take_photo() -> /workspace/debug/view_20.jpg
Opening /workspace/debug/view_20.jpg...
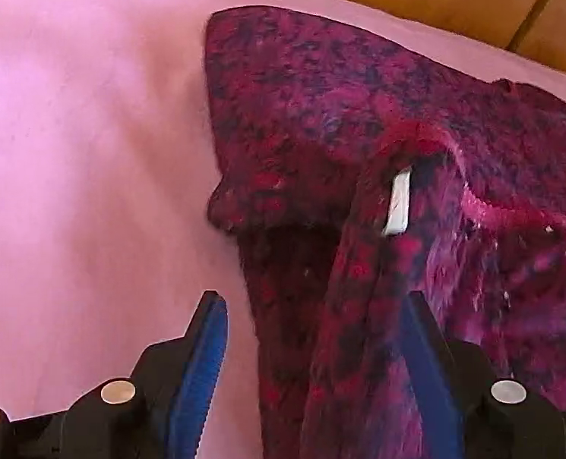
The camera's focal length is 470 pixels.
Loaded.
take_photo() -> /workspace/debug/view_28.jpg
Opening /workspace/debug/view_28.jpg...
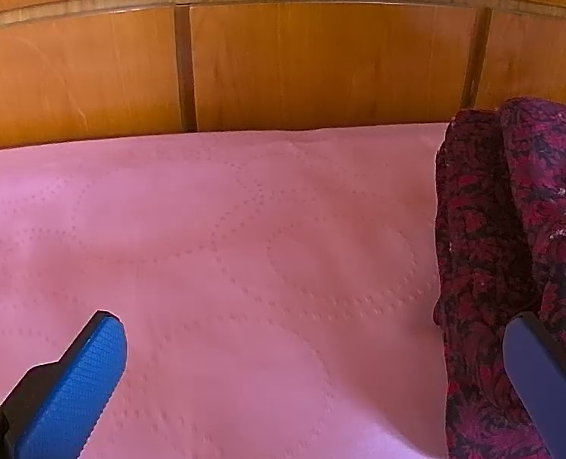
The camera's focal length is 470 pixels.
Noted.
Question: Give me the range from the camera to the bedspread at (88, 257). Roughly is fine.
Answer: 32 cm

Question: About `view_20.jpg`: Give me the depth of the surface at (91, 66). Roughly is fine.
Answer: 28 cm

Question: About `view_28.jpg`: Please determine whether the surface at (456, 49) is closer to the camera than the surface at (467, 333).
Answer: nope

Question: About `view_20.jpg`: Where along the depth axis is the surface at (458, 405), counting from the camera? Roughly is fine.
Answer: 8 cm

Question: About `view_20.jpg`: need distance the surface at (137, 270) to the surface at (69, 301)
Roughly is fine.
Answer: 4 cm

